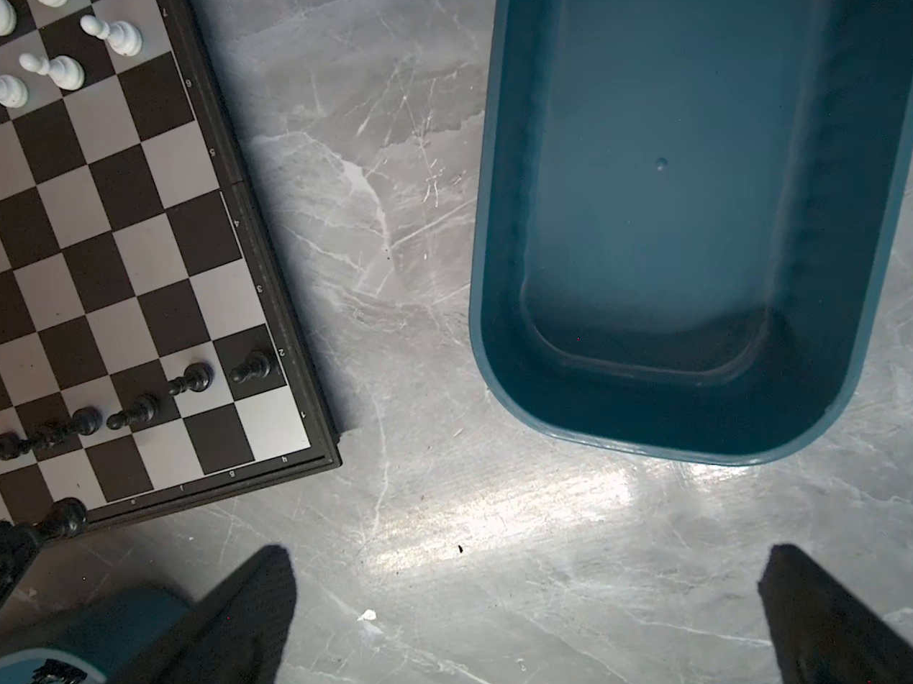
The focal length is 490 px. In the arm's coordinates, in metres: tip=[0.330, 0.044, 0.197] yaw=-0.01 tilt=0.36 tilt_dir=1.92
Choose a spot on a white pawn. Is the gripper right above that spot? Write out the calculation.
White pawn: pixel (118, 32)
Where the gripper would land: (564, 344)
Offset right in the picture ≈ -0.230 m
Offset up in the picture ≈ 0.156 m
Picture right, in the arm's axes = (cos(yaw), sin(yaw)) = (cos(-0.01), sin(-0.01)) = (1.000, -0.010)
Picture up, in the arm's axes = (-sin(yaw), cos(yaw)) = (0.010, 1.000)
Move = offset right · picture right + offset up · picture up = -0.230 · (1.000, -0.010) + 0.156 · (0.010, 1.000) = (-0.228, 0.158) m
Target = tip + move = (0.330, 0.044) + (-0.228, 0.158) = (0.102, 0.202) m
Length of the move = √((-0.228)² + 0.158²) = 0.277 m
Lined up (within 0.02 m)? 0.277 ≥ 0.02, so no
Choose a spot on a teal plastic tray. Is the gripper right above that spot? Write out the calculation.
Teal plastic tray: pixel (717, 14)
Where the gripper would land: (564, 344)
Offset right in the picture ≈ 0.076 m
Offset up in the picture ≈ 0.160 m
Picture right, in the arm's axes = (cos(yaw), sin(yaw)) = (cos(-0.01), sin(-0.01)) = (1.000, -0.010)
Picture up, in the arm's axes = (-sin(yaw), cos(yaw)) = (0.010, 1.000)
Move = offset right · picture right + offset up · picture up = 0.076 · (1.000, -0.010) + 0.160 · (0.010, 1.000) = (0.078, 0.159) m
Target = tip + move = (0.330, 0.044) + (0.078, 0.159) = (0.408, 0.203) m
Length of the move = √(0.078² + 0.159²) = 0.177 m
Lined up (within 0.02 m)? 0.177 ≥ 0.02, so no
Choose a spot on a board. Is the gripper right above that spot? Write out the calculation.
Board: pixel (65, 263)
Where the gripper would land: (564, 344)
Offset right in the picture ≈ -0.287 m
Offset up in the picture ≈ 0.042 m
Picture right, in the arm's axes = (cos(yaw), sin(yaw)) = (cos(-0.01), sin(-0.01)) = (1.000, -0.010)
Picture up, in the arm's axes = (-sin(yaw), cos(yaw)) = (0.010, 1.000)
Move = offset right · picture right + offset up · picture up = -0.287 · (1.000, -0.010) + 0.042 · (0.010, 1.000) = (-0.287, 0.045) m
Target = tip + move = (0.330, 0.044) + (-0.287, 0.045) = (0.043, 0.089) m
Length of the move = √((-0.287)² + 0.045²) = 0.291 m
Lined up (within 0.02 m)? 0.291 ≥ 0.02, so no
